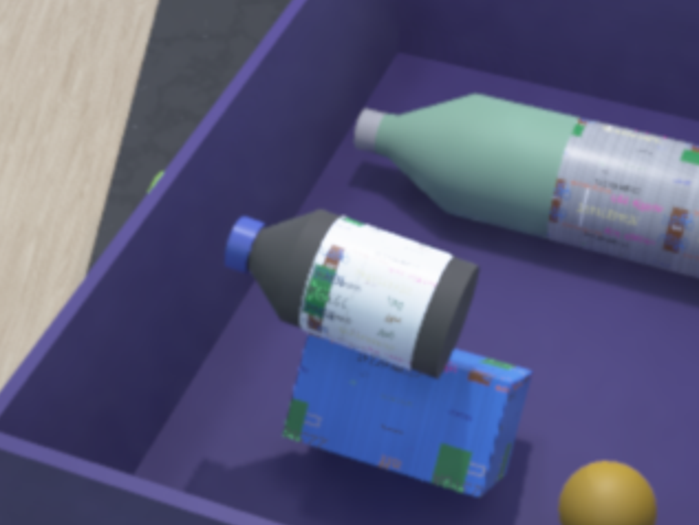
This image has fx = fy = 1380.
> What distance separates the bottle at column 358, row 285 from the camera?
735 mm
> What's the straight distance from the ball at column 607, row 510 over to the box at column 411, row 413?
123 mm
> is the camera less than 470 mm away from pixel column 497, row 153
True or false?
false
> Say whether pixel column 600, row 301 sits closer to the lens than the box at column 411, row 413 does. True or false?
false
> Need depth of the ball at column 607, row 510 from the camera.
770 mm
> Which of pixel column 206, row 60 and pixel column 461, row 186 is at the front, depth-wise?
pixel column 461, row 186
